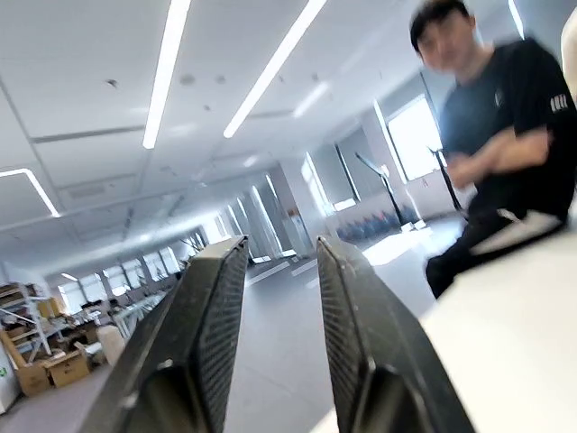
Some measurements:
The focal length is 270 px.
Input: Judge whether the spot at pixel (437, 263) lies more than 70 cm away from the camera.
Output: yep
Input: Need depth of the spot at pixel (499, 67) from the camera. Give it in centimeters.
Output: around 93.1 cm
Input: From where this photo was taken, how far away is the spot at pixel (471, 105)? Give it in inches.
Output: around 39.9 in
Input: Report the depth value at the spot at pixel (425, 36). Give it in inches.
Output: around 37.8 in
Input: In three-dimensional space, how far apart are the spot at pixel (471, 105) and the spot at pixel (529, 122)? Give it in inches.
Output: around 7.9 in
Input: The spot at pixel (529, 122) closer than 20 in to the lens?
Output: nope
